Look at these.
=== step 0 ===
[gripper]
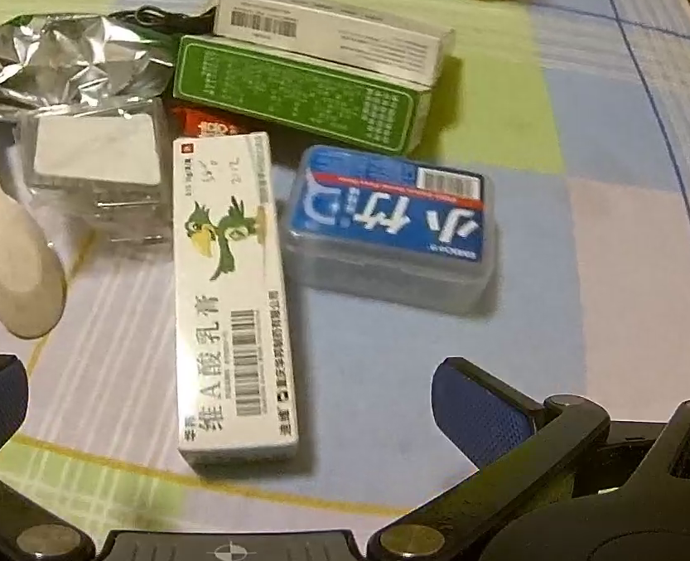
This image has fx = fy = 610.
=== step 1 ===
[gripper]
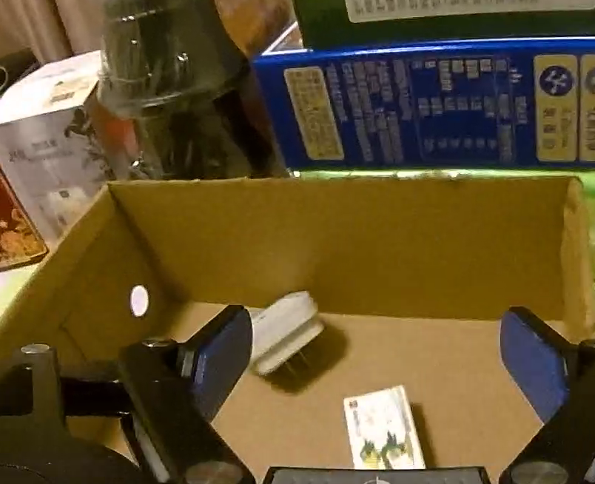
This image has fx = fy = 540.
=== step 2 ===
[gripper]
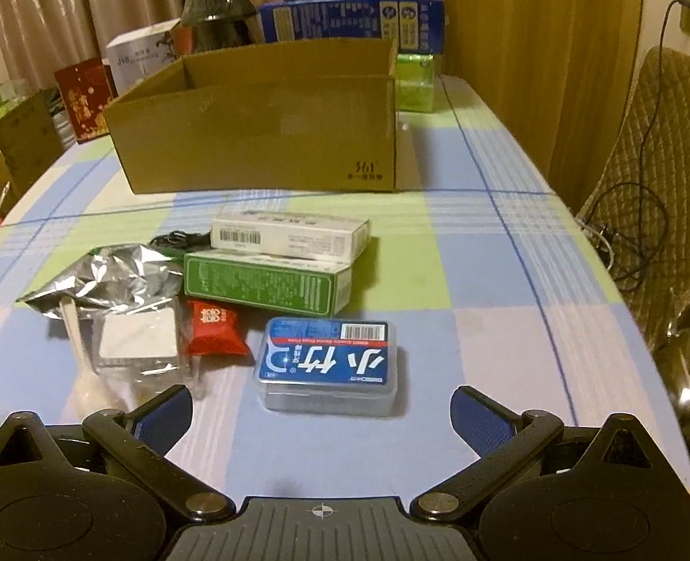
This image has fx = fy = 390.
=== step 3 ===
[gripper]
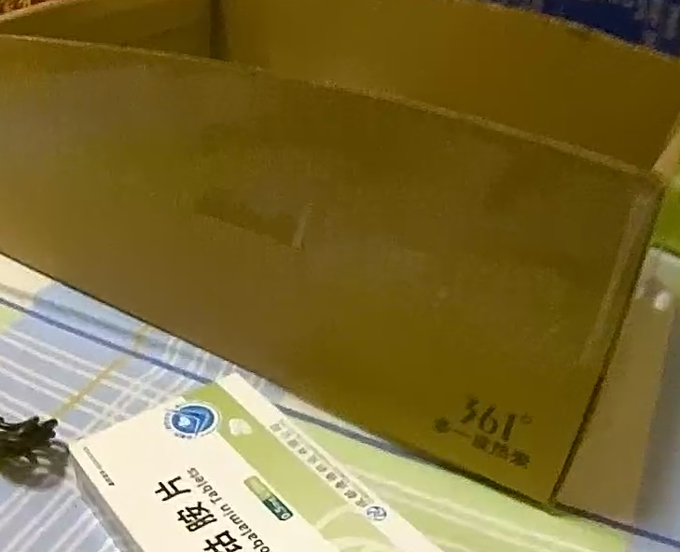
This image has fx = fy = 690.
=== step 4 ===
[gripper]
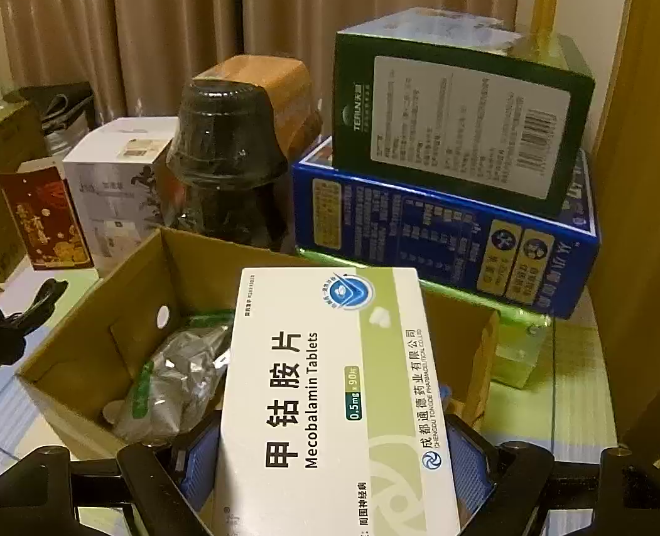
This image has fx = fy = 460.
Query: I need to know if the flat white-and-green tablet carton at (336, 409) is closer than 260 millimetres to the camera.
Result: Yep.
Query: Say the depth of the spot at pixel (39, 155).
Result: 1218 millimetres.
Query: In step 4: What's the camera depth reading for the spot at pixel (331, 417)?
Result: 125 millimetres.
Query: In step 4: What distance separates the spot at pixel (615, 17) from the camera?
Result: 422 millimetres.
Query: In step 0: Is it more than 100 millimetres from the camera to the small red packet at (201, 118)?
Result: Yep.
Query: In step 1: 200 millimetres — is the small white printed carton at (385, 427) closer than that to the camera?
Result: Nope.
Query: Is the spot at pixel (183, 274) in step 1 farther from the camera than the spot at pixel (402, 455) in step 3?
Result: Yep.
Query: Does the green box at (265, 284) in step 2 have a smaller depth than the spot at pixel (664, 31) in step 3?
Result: Yep.
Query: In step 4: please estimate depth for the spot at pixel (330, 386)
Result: 132 millimetres.
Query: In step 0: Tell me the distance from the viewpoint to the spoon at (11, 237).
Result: 229 millimetres.
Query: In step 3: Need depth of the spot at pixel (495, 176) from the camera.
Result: 190 millimetres.
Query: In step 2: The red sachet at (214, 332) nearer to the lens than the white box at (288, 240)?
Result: Yep.
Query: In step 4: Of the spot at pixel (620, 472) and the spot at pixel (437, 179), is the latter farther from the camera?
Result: Yep.
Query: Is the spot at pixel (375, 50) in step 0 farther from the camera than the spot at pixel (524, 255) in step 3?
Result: Yep.
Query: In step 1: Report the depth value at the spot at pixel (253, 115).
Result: 429 millimetres.
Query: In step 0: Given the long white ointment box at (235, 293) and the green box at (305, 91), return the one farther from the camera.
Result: The green box.
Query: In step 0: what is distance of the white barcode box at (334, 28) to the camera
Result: 293 millimetres.
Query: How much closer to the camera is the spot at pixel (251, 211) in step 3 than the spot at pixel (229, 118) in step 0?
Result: 40 millimetres.
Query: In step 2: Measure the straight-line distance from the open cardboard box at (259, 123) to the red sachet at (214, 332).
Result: 226 millimetres.
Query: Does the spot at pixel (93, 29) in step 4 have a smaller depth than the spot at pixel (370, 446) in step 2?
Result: Nope.
